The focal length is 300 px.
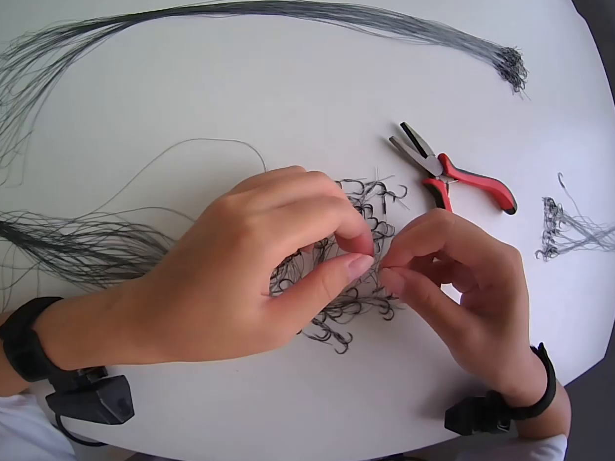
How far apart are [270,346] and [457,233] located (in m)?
0.099

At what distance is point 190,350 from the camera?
0.118 m

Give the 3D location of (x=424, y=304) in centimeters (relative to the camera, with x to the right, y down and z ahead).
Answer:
(5.8, 3.7, 13.8)

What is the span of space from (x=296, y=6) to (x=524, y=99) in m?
0.229

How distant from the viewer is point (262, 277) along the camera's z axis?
115mm

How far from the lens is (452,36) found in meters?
0.202

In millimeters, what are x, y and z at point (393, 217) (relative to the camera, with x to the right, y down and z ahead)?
(57, -8, 196)

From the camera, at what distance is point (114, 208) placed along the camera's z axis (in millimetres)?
166

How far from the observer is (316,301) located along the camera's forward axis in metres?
0.129

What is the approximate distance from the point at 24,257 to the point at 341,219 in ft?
0.738

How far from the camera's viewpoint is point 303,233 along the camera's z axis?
0.391 ft

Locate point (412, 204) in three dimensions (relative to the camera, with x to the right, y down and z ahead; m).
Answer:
(0.072, -0.017, 0.198)

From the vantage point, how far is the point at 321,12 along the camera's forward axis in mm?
181

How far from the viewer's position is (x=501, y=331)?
0.121 metres

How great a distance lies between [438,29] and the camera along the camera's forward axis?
199 millimetres

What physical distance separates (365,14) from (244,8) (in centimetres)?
9.2
